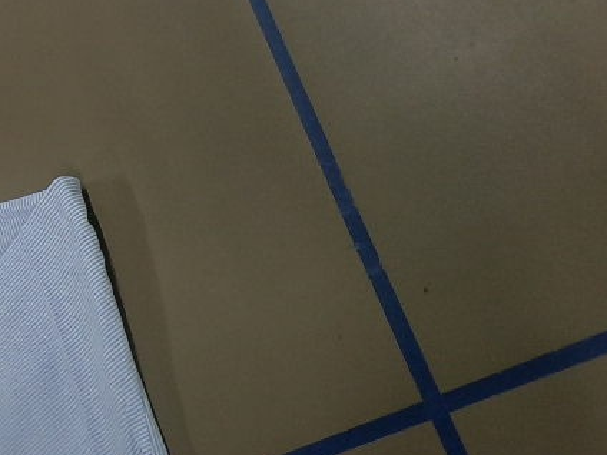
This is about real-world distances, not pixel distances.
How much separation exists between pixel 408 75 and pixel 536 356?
167 millimetres

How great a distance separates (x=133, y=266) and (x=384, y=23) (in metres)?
0.218

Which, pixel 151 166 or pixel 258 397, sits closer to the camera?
pixel 258 397

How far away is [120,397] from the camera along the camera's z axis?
0.406m

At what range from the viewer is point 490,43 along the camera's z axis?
370 millimetres

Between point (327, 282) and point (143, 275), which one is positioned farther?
point (143, 275)

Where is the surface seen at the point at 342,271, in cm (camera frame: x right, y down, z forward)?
(2.2, 2.5, 38.2)

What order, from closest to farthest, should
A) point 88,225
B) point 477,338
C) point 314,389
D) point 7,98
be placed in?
point 477,338 → point 314,389 → point 88,225 → point 7,98

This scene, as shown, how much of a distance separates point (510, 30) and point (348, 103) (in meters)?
0.096

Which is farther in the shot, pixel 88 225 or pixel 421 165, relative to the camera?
pixel 88 225

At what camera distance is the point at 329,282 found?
38.4cm

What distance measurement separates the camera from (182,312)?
0.411 m

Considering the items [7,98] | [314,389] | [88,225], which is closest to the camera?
[314,389]

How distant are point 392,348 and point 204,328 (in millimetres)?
116

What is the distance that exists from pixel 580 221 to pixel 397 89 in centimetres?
12.1

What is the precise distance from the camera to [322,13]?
0.404 meters

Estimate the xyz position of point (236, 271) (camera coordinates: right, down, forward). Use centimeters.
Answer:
(-4.1, 2.7, 40.3)

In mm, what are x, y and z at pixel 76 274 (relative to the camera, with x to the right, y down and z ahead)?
(-148, 30, 423)

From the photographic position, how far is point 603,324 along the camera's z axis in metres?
0.339

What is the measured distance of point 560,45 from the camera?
1.176 feet

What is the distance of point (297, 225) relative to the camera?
0.394m

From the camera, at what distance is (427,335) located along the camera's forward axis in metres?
0.364

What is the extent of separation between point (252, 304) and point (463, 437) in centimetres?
13.5
